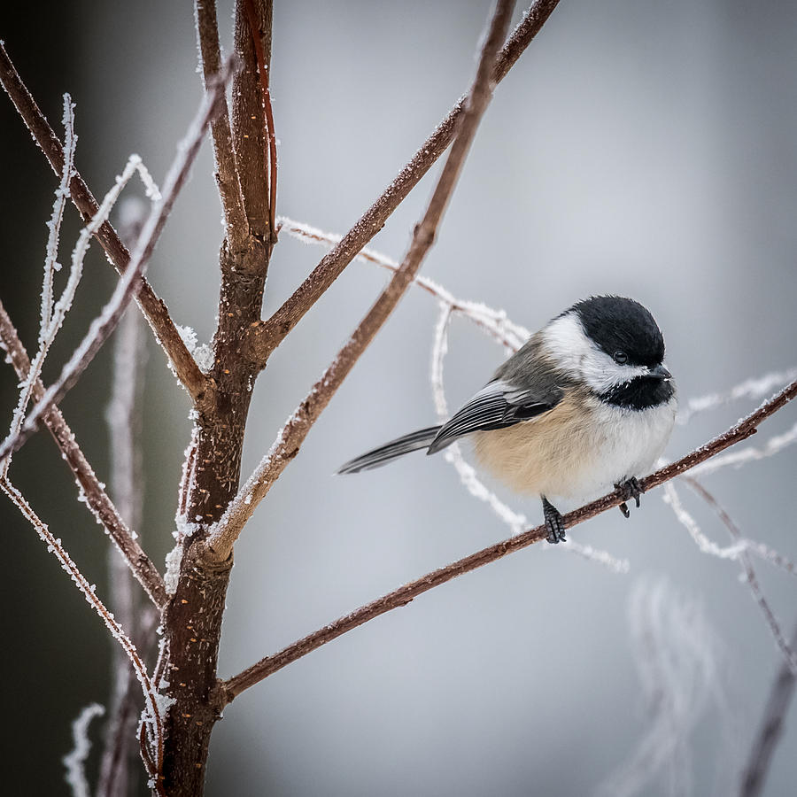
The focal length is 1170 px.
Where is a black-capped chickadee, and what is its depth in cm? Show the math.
Position in the image: (567, 410)
Edge pixels: (338, 471), (662, 365)
Apparent size = sqrt((662 - 338)**2 + (471 - 365)**2) = 341 px
Real size ~ 12.0 cm
Distance = focal length * real size / apparent size = 1170 * 12.0 / 341 = 41.2 cm
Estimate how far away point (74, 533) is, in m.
0.482
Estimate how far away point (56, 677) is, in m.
0.483
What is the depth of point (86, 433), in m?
0.481
